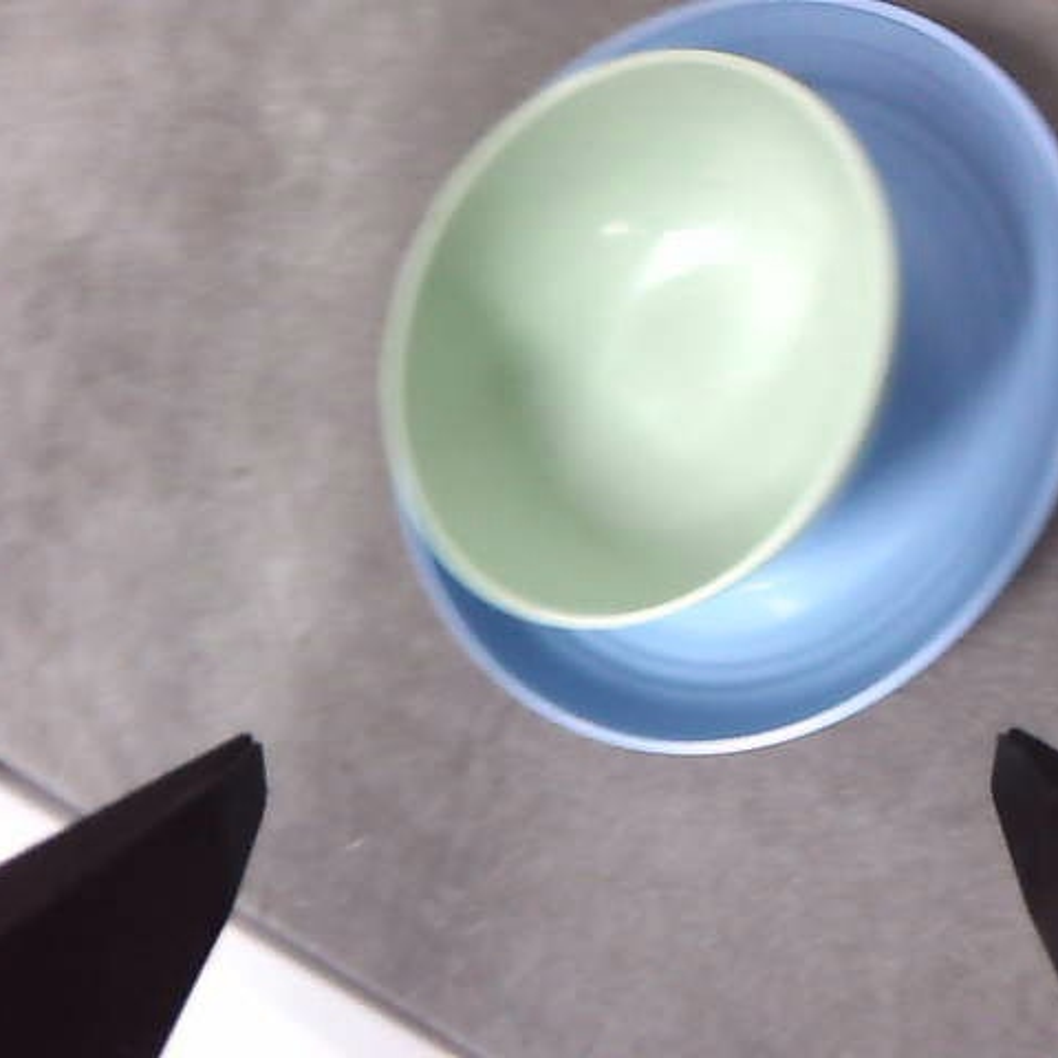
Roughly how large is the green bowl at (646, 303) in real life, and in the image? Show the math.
Actual size ≈ 13.6 cm
Edge pixels: (639, 56), (639, 620)
Apparent size = 620 - 56 = 564 px
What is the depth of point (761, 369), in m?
0.273
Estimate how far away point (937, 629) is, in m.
0.225
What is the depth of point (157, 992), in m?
0.101
